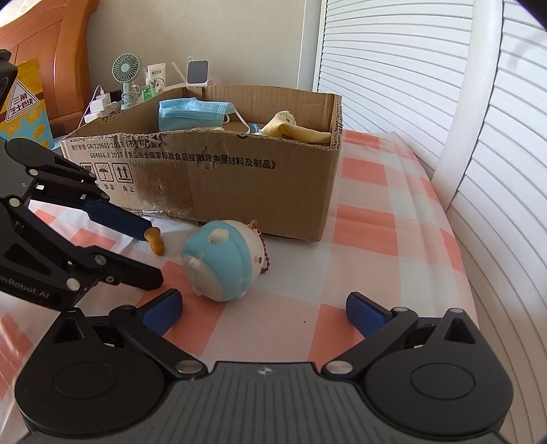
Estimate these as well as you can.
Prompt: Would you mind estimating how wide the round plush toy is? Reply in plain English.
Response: 1.7 in or so.

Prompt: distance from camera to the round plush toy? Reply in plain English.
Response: That's 4.8 in.

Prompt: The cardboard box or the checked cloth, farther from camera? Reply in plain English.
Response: The checked cloth is deeper.

